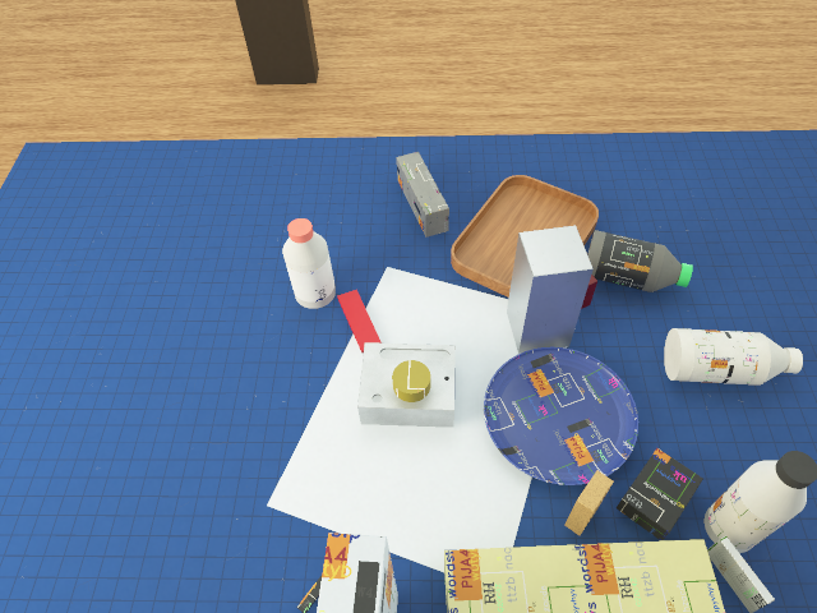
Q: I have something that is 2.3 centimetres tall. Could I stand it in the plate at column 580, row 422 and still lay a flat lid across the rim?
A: No.
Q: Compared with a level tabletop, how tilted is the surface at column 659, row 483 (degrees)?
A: Approx. 0°.
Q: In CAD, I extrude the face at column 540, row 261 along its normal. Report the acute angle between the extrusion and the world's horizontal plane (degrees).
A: Approx. 90°.
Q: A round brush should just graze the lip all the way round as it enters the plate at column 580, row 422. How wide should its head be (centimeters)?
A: Approx. 17.6 centimetres.
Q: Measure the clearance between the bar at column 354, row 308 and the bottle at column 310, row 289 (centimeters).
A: Approx. 0.6 centimetres.
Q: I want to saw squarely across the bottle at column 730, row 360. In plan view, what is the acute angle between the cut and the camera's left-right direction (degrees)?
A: Approx. 83°.
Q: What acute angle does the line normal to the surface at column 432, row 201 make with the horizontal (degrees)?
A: Approx. 90°.
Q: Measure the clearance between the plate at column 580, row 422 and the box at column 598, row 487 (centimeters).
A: Approx. 0.9 centimetres.
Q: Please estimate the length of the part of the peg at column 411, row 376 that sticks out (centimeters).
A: Approx. 2.0 centimetres.
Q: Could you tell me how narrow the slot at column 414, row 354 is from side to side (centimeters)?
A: Approx. 1.6 centimetres.
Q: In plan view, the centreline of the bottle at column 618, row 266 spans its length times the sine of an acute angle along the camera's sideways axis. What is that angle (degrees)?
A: Approx. 68°.
